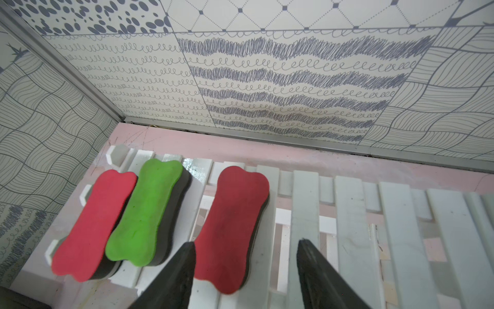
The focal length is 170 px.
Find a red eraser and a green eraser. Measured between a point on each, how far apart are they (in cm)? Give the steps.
Red eraser: at (223, 241), depth ≈ 10.9 cm
Green eraser: at (139, 241), depth ≈ 11.5 cm
Difference in the image plane ≈ 5.7 cm
Depth difference = 11.5 - 10.9 = 0.6 cm
Distance = sqrt(difference in the image plane^2 + depth difference^2) = sqrt(5.7^2 + 0.6^2) = 5.7 cm
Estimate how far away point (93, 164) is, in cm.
54.4
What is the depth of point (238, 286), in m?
0.102
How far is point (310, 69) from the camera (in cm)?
31.9
